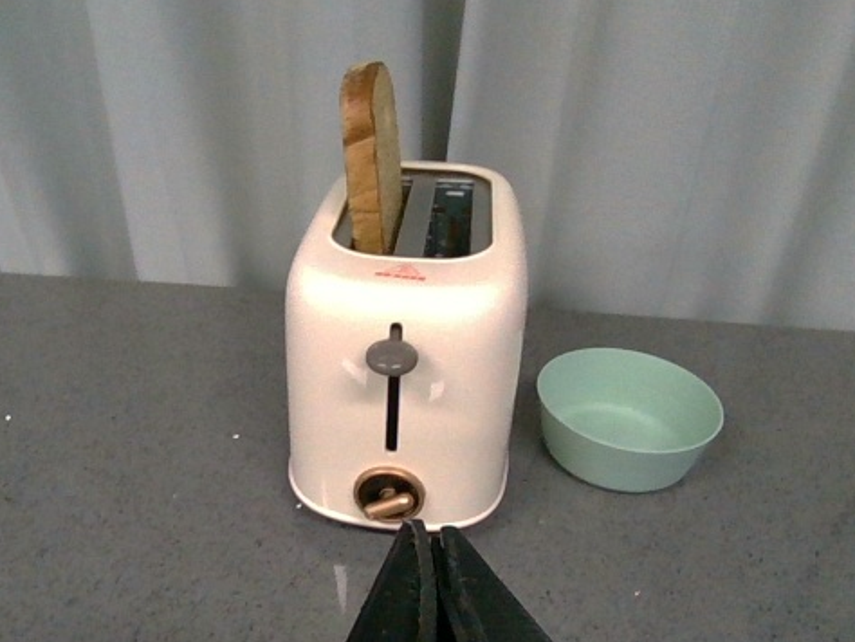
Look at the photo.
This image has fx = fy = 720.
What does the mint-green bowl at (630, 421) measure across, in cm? 11 centimeters
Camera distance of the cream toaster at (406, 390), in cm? 36 centimeters
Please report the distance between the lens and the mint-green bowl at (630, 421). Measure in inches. 21 inches
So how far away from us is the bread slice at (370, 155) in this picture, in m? 0.38 meters
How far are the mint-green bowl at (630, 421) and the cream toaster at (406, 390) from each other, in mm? 246 millimeters
